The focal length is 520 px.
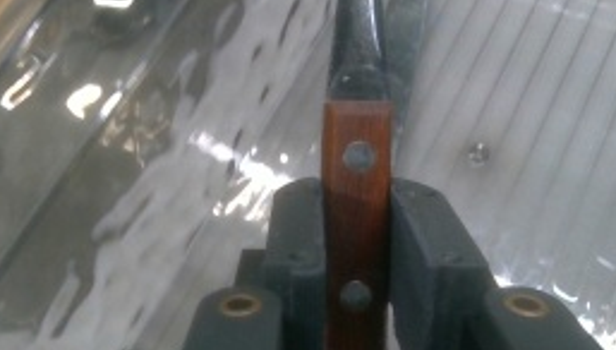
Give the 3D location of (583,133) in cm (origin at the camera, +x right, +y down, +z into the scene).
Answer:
(9.6, -1.5, 18.2)

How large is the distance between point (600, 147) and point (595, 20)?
5.3 cm

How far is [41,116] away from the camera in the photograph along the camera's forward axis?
143 millimetres

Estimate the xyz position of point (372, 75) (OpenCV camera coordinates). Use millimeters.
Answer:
(11, -17, 88)

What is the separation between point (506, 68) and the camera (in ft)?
0.639

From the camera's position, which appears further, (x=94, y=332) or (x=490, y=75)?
(x=490, y=75)

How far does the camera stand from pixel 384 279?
90 mm

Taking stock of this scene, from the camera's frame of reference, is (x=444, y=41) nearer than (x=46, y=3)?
No

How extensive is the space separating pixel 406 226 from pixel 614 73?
0.492 ft

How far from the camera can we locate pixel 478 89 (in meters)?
0.193

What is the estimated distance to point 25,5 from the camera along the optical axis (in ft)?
0.754

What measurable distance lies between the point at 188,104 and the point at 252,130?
0.146 ft

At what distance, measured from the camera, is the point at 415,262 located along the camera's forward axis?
2.99 inches

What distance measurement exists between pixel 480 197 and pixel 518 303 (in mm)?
113

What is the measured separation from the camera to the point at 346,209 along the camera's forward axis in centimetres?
8.8

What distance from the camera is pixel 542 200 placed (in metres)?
0.175

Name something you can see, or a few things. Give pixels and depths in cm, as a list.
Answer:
- knife handle [353,236]: 8.9 cm

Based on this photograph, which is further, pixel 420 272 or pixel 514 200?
pixel 514 200
